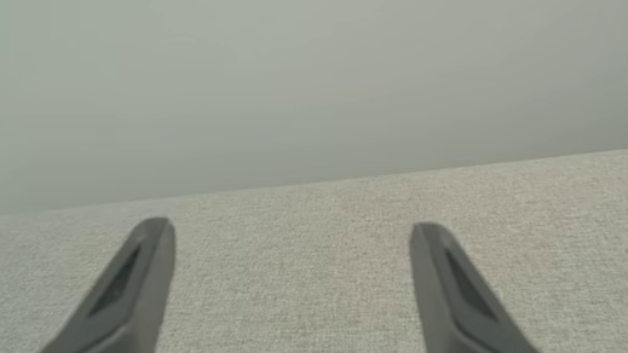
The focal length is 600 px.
Question: Estimate the distance from the camera to the surface at (x=540, y=127). Answer in a sentence.
Answer: The distance between the lens and the surface at (x=540, y=127) is 62.7 centimeters.

Question: distance from camera to the surface at (x=101, y=333)? Answer in a sentence.
Answer: The camera sees the surface at (x=101, y=333) at a depth of 7.9 centimeters.

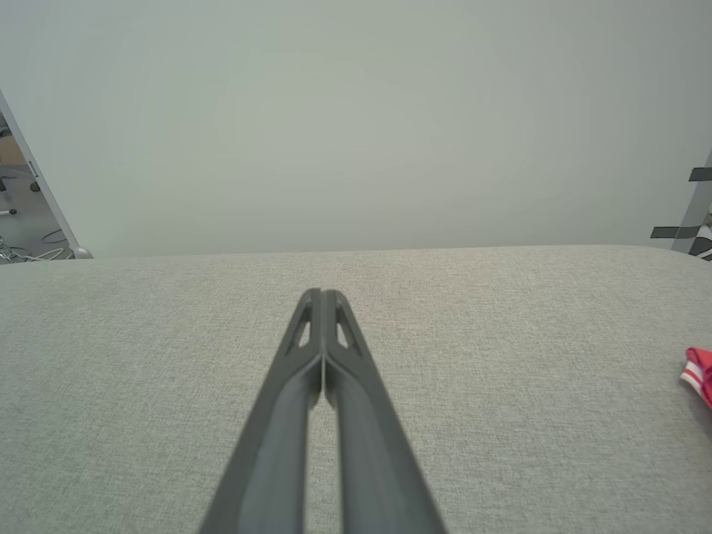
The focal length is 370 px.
Question: Estimate the distance from the camera to the surface at (x=195, y=221). Answer in a sentence.
Answer: The distance between the lens and the surface at (x=195, y=221) is 71.5 centimeters.

Question: distance from camera to the surface at (x=96, y=206)? Answer in a sentence.
Answer: The camera sees the surface at (x=96, y=206) at a depth of 72.9 centimeters.

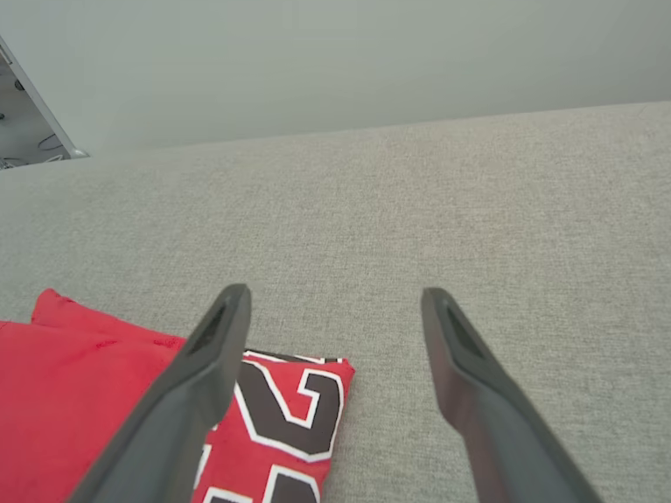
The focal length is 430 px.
Question: Estimate the distance from the camera to the surface at (x=202, y=350). Answer in a sentence.
Answer: The distance between the lens and the surface at (x=202, y=350) is 8.3 centimeters.

Question: distance from camera to the garment at (x=24, y=435)? Answer in a sentence.
Answer: The camera sees the garment at (x=24, y=435) at a depth of 18.9 centimeters.

